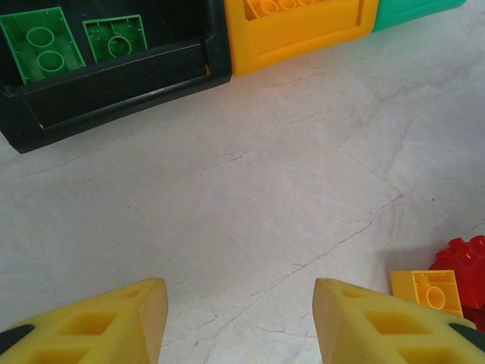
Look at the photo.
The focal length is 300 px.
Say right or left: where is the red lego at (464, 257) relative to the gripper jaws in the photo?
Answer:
right
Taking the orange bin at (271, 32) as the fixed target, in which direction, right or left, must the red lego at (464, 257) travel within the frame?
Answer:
left
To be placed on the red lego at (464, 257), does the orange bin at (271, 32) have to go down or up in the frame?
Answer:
down
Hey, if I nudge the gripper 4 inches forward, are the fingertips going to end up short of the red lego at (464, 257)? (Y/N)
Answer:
N
